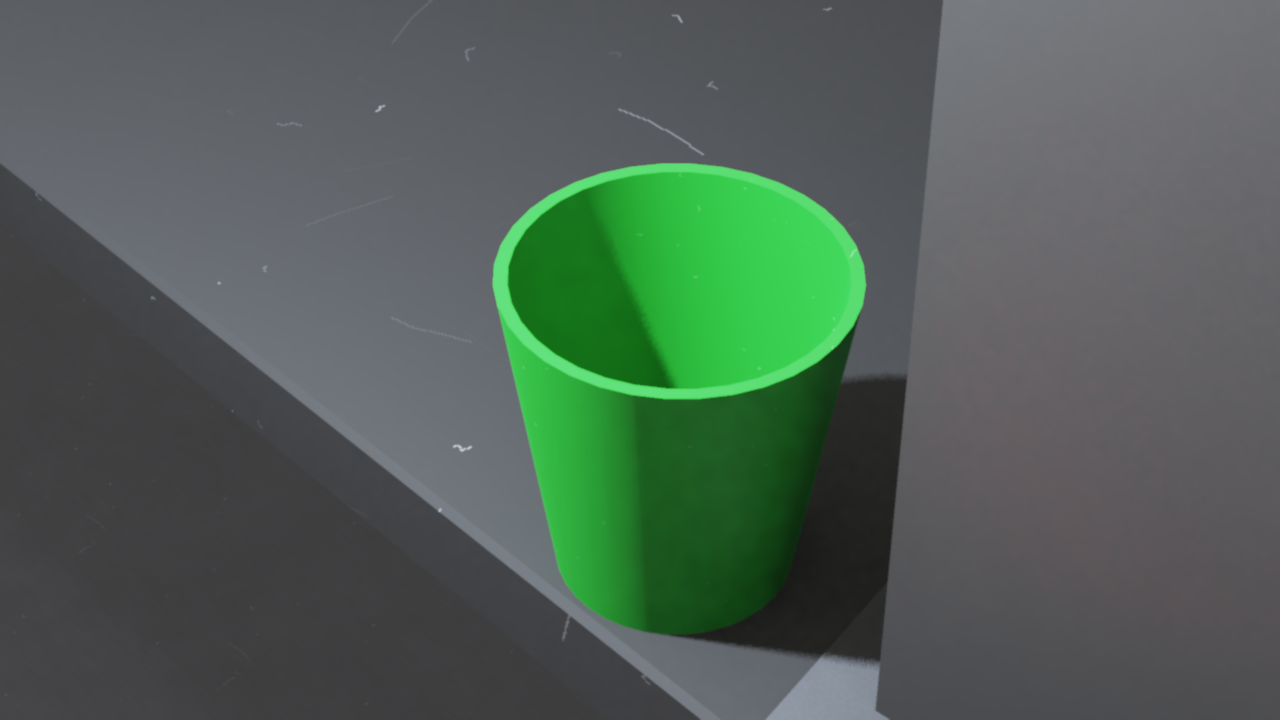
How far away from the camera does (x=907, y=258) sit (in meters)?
0.698

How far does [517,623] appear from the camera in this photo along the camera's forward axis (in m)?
0.623

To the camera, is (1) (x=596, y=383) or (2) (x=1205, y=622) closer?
(2) (x=1205, y=622)

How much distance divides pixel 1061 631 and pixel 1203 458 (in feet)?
0.214

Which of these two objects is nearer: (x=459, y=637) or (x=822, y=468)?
(x=822, y=468)

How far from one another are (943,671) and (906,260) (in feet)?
0.568

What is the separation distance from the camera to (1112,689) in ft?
1.698

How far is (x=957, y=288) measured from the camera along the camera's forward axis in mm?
488

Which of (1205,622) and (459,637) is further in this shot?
(459,637)

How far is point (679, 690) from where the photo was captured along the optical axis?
22.89 inches

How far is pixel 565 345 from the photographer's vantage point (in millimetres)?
598

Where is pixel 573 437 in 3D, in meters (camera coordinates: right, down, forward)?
(-0.014, 0.017, 0.551)

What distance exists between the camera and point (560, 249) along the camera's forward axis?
0.585 meters

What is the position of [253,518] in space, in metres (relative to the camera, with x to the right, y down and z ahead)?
(-0.290, 0.119, 1.944)

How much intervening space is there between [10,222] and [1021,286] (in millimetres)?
371

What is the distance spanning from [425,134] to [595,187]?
0.544ft

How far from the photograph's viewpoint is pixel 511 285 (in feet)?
1.850

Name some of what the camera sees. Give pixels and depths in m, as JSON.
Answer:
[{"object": "cup", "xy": [677, 314], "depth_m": 0.608}]
